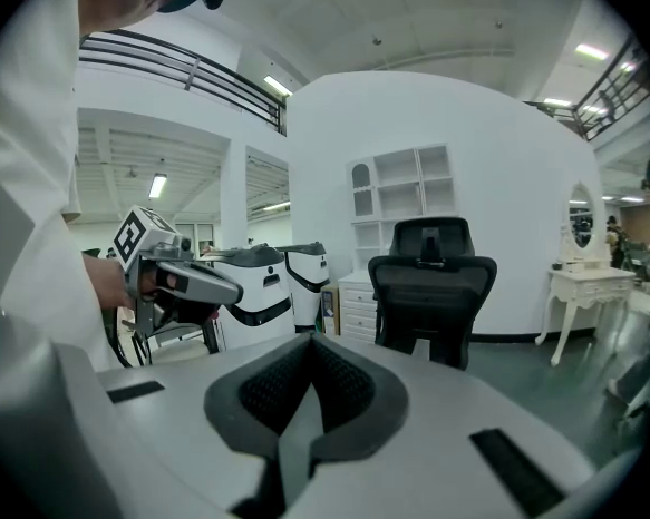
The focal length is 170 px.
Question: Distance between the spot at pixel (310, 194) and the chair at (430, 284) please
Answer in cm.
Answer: Around 185.7 centimeters.

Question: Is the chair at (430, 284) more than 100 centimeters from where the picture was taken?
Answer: Nope.

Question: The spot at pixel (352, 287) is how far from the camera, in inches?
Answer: Around 52.0 inches.

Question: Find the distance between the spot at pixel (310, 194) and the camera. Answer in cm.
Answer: Around 207.2 centimeters.

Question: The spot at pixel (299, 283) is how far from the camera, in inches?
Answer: Around 61.6 inches.

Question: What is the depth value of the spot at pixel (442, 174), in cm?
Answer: Around 125.5 centimeters.

